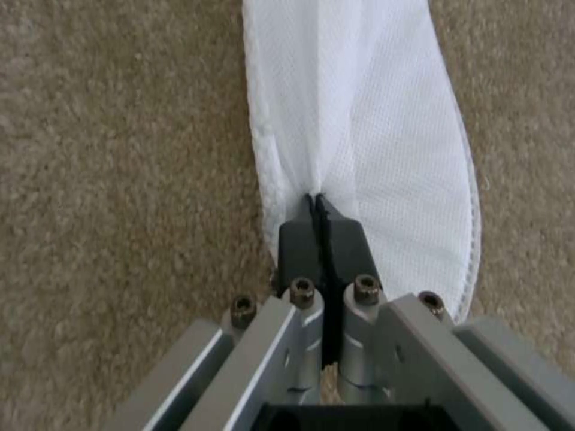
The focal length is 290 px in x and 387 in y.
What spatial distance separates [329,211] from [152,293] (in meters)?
0.070

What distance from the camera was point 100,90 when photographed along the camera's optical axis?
0.104 meters

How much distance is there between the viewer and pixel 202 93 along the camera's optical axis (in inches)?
4.52

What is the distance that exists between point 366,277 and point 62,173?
0.345 feet

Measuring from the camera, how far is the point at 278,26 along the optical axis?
13.1 centimetres

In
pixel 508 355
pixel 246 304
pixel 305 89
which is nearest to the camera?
pixel 508 355

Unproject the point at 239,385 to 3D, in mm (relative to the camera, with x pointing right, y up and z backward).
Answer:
(-10, -26, -60)

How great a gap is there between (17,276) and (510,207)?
205 mm

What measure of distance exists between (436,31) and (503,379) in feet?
0.421

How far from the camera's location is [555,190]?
152 mm

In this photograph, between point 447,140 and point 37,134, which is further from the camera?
point 447,140

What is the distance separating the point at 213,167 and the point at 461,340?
0.298 feet

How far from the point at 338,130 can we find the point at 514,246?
3.85 inches

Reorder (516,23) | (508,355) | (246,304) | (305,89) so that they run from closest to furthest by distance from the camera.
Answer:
(508,355), (246,304), (305,89), (516,23)

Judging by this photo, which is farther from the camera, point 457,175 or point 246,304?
point 457,175

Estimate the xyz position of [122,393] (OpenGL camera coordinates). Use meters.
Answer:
(-0.056, -0.045, -0.098)

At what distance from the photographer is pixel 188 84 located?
0.372 ft

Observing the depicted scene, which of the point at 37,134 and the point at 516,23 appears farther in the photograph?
the point at 516,23

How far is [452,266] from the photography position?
0.134 meters

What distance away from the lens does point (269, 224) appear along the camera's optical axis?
0.395 ft

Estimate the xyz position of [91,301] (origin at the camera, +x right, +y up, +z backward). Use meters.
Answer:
(-0.066, -0.022, -0.098)

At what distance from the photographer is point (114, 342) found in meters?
0.099

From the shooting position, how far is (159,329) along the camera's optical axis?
10.3 centimetres
